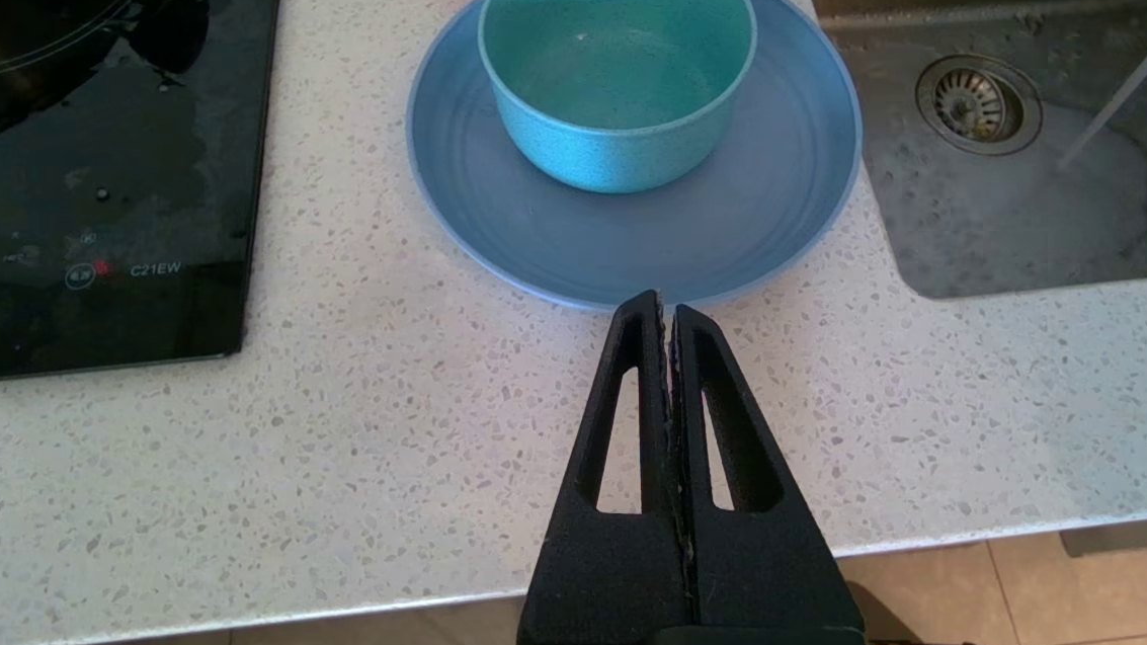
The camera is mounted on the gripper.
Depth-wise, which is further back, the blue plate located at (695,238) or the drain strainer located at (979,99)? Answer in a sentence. It's the drain strainer.
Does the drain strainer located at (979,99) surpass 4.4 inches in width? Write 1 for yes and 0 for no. 0
